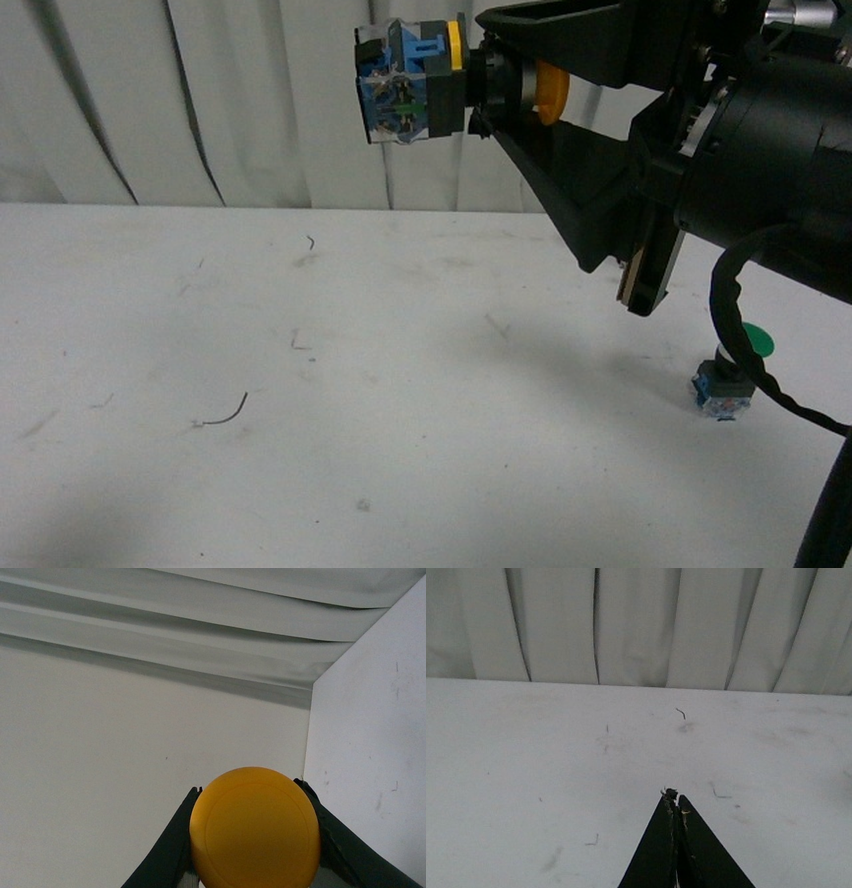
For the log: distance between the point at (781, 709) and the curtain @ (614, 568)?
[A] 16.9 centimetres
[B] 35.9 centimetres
[B]
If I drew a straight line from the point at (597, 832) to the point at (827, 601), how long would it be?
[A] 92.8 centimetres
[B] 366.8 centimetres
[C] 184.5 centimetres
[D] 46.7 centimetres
[D]
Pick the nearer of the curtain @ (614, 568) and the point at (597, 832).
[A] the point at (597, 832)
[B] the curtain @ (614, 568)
[A]
